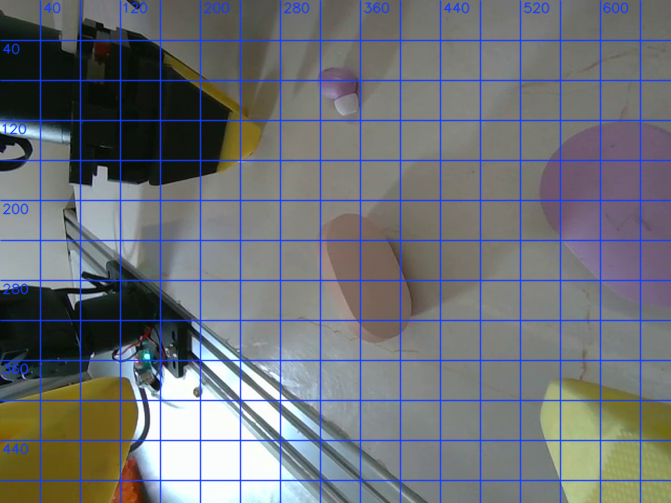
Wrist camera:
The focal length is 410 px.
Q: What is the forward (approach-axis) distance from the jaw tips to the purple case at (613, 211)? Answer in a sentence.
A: Moving straight along its axis, the tool tip reaches the level of the purple case at (613, 211) after 45 mm.
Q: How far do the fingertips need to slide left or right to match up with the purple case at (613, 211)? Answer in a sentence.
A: Laterally, the purple case at (613, 211) lies away from the gripper tips by 81 mm to the right.
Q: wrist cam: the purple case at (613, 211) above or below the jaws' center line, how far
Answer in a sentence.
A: In gripper coordinates, the vertical delta from the gripper's pointing axis to the purple case at (613, 211) is 29 mm up.
